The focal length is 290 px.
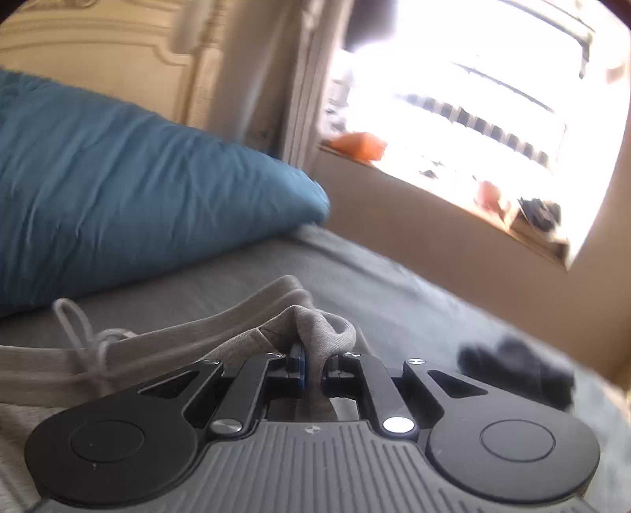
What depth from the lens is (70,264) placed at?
0.285 metres

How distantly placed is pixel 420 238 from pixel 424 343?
878 millimetres

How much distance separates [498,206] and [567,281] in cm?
58.1

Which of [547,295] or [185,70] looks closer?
[185,70]

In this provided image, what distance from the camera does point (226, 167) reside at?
522 millimetres

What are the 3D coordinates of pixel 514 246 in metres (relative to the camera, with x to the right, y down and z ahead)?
(0.885, -0.109, 1.084)

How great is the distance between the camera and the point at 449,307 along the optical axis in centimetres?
62.9

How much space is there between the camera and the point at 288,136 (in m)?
1.134

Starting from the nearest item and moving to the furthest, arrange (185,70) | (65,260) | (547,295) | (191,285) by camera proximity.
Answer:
(65,260)
(191,285)
(185,70)
(547,295)

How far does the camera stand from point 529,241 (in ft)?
3.574

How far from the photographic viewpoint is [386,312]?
0.545 m

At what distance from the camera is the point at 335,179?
1.369 meters

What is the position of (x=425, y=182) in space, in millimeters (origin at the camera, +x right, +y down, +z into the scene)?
(584, -470, 1423)

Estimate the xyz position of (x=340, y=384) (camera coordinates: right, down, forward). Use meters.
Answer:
(0.009, 0.038, 0.093)

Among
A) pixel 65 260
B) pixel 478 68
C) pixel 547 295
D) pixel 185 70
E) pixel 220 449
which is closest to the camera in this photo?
pixel 220 449

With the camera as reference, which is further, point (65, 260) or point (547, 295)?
point (547, 295)

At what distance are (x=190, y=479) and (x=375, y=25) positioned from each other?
1.742 meters

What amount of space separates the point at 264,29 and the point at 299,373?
57.17 inches

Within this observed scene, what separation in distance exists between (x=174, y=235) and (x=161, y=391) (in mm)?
399

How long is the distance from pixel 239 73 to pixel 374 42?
30.35 inches

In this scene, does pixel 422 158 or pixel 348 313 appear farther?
pixel 422 158

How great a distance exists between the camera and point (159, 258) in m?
0.403

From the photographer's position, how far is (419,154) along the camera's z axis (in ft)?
5.656
